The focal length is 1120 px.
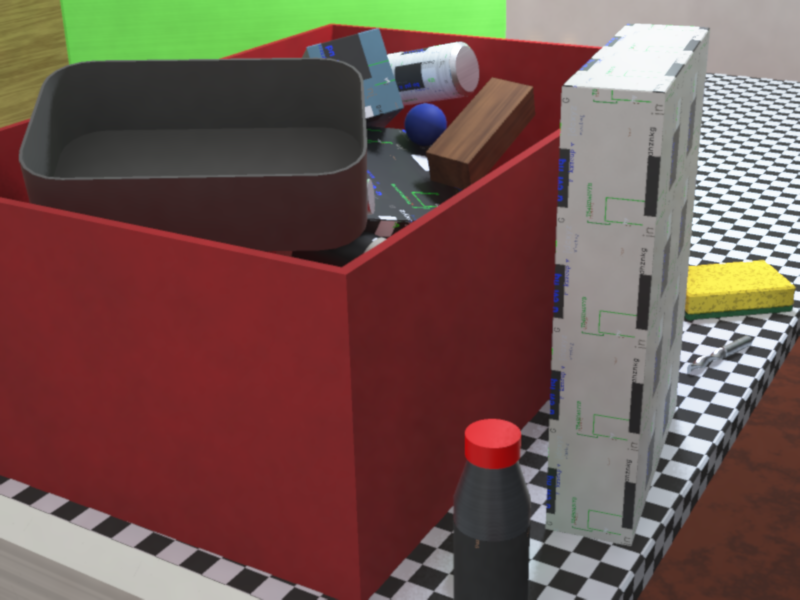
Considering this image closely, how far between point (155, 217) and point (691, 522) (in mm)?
1289

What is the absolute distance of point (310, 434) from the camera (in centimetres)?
65.1

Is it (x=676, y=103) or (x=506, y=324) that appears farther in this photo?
(x=506, y=324)

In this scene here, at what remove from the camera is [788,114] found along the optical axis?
1.685 meters

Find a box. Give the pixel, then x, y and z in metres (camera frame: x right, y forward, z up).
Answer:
(621,272), at (0.130, 0.660, 0.016)

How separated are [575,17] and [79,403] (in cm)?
319.0

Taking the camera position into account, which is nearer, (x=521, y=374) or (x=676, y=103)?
(x=676, y=103)

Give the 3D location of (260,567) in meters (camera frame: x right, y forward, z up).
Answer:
(-0.089, 0.717, -0.171)

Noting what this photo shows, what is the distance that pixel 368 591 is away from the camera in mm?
688

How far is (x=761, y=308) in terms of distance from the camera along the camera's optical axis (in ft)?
3.438

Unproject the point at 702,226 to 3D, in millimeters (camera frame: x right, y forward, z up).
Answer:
(340, 1264, 83)

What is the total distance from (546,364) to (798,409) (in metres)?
1.412

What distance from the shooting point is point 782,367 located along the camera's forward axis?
229.5 centimetres

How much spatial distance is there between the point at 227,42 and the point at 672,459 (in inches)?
30.48

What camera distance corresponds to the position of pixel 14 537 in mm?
426

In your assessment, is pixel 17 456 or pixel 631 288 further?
pixel 17 456

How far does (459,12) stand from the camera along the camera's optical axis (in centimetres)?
136.6

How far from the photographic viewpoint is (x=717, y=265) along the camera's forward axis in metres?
1.092
